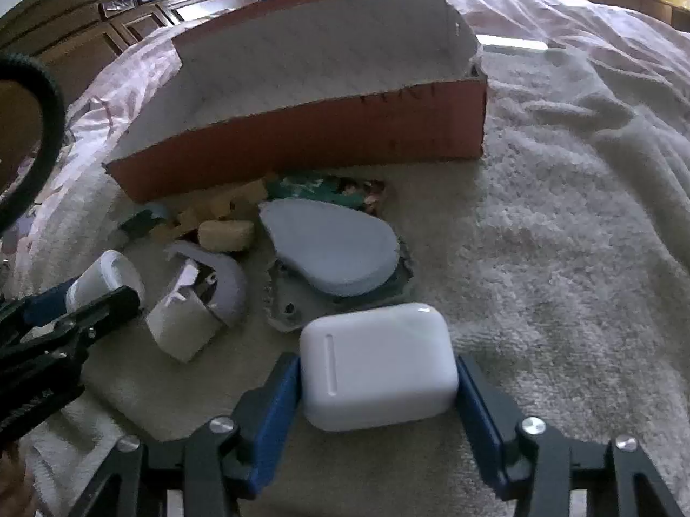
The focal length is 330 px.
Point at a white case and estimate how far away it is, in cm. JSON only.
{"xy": [383, 366], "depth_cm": 10.5}
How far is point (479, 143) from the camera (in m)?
0.170
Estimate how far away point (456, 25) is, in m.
0.208
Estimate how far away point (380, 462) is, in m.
0.107
